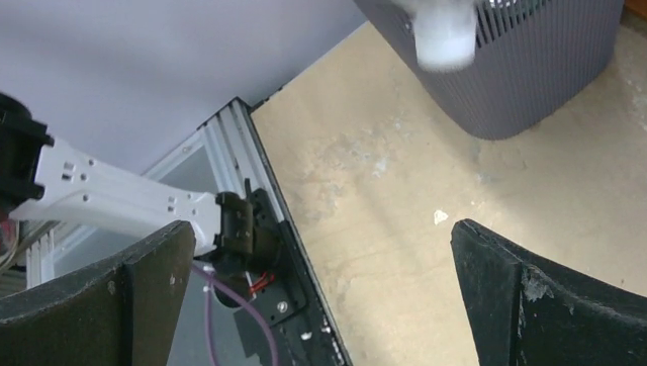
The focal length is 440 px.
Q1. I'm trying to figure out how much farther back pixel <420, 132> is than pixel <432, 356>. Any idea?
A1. 9.9 cm

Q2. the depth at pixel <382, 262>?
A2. 54.3 cm

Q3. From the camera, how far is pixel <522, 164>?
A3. 49.8 cm

